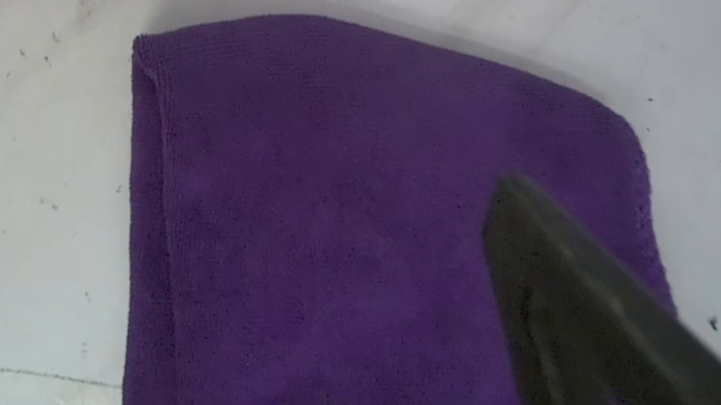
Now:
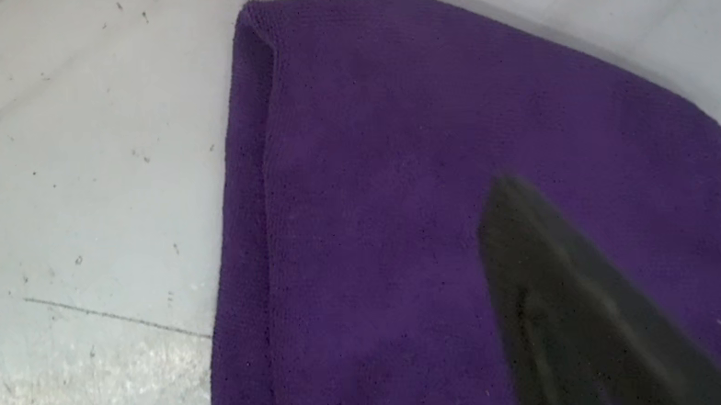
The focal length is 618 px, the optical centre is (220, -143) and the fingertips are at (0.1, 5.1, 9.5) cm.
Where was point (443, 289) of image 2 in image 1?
[355, 319]
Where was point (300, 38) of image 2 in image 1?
[183, 70]
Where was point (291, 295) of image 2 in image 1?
[195, 337]
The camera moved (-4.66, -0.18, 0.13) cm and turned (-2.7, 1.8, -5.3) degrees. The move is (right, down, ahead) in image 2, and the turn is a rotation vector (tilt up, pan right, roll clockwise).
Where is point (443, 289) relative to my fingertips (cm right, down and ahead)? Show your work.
Same point in image 1: (355, 319)
Lens distortion: small
Corrected for the turn = (355, 319) rotated by (2.7, -1.8, 5.3) degrees = (291, 282)
Parallax in x = 291 - 443 = -152 px
Pixels from centre = 291 - 220 = 71 px
Depth = (focal length * move right - pixels from centre * move ahead) / parallax = (618 * (-4.66) - 71 * 0.13) / (-152) = (-2879.88 - 9.23) / (-152) = -2889.11 / (-152) = 19.0 cm
Right of the camera: about 6.9 cm
Down from the camera: about 12.4 cm
Offset = (right, down, depth) - fingertips = (6.9, 12.4, 19.0) - (0.1, 5.1, 9.5) = (6.8, 7.3, 9.5) cm
If I closed now, would that point be between the fingertips? no
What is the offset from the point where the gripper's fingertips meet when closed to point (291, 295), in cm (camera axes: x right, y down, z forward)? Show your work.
Same point in image 1: (195, 337)
Lens distortion: small
Corrected for the turn = (195, 337) rotated by (2.7, -1.8, 5.3) degrees = (135, 288)
Parallax in x = 135 - 291 = -156 px
Pixels from centre = 135 - 220 = -85 px
Depth = (focal length * move right - pixels from centre * move ahead) / parallax = (618 * (-4.66) - (-85) * 0.13) / (-156) = (-2879.88 - (-11.05)) / (-156) = -2868.83 / (-156) = 18.4 cm
Right of the camera: about 2.1 cm
Down from the camera: about 12.2 cm
Offset = (right, down, depth) - fingertips = (2.1, 12.2, 18.4) - (0.1, 5.1, 9.5) = (2.0, 7.1, 8.9) cm
If I closed now, would that point be between the fingertips? no
